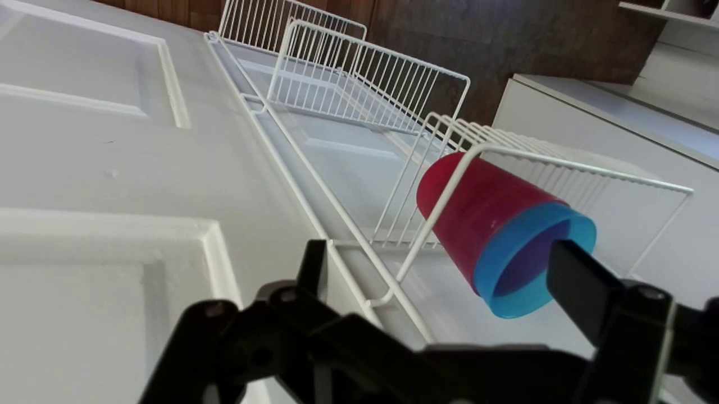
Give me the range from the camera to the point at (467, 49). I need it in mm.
1144 mm, roughly.

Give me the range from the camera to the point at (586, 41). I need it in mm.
Approximately 1323 mm.

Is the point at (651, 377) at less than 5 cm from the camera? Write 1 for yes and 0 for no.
0

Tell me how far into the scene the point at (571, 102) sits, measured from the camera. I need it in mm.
1098 mm from the camera.

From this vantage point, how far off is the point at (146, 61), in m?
The point at (146, 61) sits about 0.573 m away.

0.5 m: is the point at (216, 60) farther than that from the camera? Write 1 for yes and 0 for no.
1

